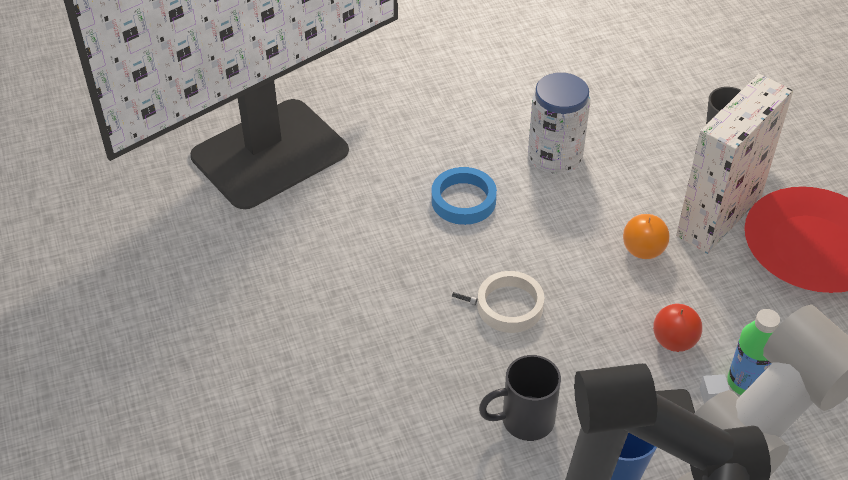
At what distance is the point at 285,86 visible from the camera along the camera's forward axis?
6.919 ft

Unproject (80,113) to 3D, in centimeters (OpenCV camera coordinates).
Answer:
(-58.0, -21.3, 206.5)

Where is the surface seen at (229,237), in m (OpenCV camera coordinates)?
(-0.299, -0.004, 1.880)

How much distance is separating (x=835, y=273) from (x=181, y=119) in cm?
100.1

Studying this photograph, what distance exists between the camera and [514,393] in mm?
1575

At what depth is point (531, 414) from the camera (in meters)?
1.591

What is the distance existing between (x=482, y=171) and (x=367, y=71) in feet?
1.083

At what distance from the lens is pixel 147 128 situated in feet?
5.856

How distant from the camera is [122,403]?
5.513 ft

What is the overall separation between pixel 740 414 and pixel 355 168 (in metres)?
0.810

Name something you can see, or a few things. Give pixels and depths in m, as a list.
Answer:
- monitor (211,67): 1.792 m
- mug (524,410): 1.588 m

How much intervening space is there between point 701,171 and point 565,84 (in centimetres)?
26.5

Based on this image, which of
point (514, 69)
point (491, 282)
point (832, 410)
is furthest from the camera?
point (514, 69)

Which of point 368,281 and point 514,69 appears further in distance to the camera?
point 514,69

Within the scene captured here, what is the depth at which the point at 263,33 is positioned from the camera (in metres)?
1.817

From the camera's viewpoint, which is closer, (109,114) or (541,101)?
(109,114)

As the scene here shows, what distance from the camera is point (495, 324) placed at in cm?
175.4

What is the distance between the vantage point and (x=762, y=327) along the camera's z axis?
5.221ft
